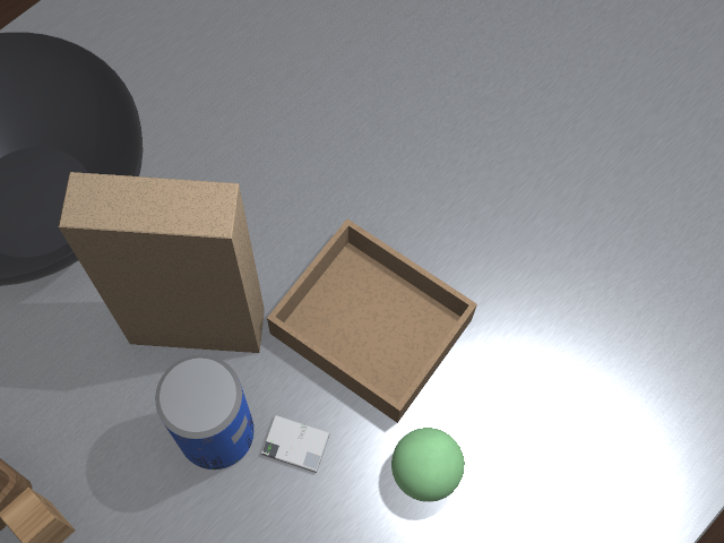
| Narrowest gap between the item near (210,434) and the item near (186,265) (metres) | 0.042 |
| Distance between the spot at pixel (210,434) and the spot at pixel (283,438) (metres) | 0.124 |
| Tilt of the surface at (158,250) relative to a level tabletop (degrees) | 90 |
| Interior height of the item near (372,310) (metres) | 0.036 |
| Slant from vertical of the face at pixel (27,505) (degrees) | 90 |
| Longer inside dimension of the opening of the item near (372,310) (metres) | 0.131 |
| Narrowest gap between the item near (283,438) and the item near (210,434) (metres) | 0.011 |
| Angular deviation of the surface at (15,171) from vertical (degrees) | 90 |
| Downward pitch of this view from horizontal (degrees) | 67 |
